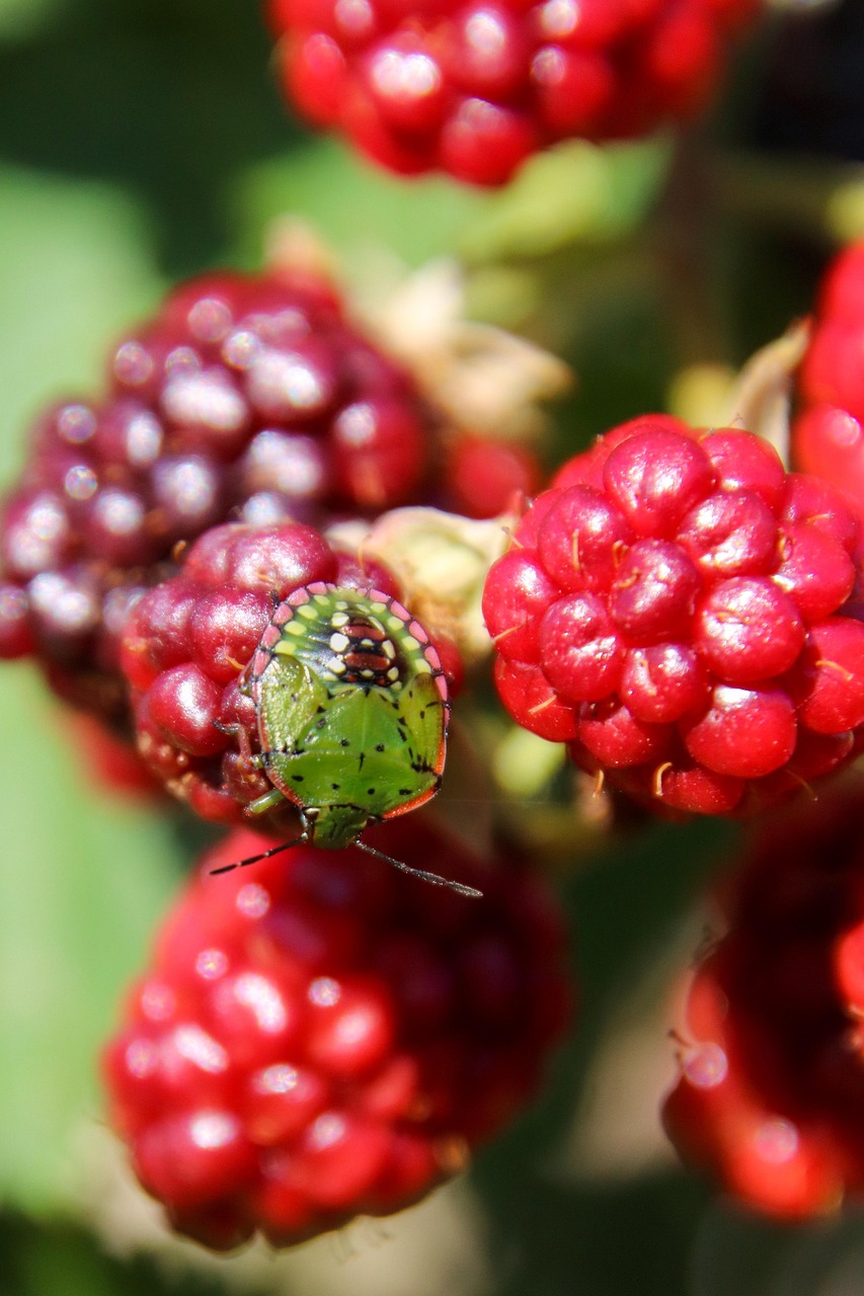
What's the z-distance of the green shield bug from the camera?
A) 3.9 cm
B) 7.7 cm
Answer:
B) 7.7 cm
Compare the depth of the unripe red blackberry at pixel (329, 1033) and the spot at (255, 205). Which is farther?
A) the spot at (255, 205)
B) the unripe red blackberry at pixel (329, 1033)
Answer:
A) the spot at (255, 205)
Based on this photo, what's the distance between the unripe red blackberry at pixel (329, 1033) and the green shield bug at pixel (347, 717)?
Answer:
1.8 cm.
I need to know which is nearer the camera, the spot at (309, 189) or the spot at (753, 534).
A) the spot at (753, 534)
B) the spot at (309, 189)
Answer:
A) the spot at (753, 534)
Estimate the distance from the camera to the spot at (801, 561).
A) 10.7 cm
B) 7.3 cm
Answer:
B) 7.3 cm
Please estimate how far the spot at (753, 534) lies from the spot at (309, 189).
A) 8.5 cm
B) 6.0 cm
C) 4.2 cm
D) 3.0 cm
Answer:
B) 6.0 cm
